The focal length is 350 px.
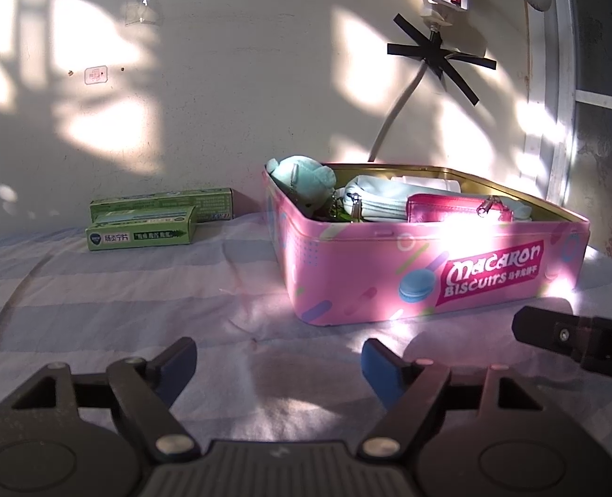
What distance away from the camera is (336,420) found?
156mm

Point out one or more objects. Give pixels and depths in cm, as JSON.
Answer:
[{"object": "magenta zip purse", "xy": [449, 208], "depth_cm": 28.8}, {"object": "striped sheet", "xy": [98, 299], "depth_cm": 24.4}, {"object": "pale blue pouch", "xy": [379, 200], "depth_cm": 33.7}, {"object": "teal plush toy", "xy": [302, 177], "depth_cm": 37.7}]

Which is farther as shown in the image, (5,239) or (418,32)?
(418,32)

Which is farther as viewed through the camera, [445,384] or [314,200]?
[314,200]

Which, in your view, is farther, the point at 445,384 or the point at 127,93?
the point at 127,93

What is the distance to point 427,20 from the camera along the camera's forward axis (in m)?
0.443

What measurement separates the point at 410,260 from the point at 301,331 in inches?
3.36

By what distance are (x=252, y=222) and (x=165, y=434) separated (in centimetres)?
39.0

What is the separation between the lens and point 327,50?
438 mm

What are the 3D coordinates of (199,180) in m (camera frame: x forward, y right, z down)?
(0.464, -0.147, -0.096)

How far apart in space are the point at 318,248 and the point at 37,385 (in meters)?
0.168

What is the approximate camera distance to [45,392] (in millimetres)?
69

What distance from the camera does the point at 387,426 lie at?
0.066 meters

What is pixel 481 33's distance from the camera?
47.9cm

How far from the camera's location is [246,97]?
1.436 ft

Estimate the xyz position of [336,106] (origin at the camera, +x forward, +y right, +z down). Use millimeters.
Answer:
(474, 47, -204)

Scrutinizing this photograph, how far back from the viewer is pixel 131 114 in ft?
1.316

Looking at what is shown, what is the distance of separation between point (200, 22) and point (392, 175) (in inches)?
14.06
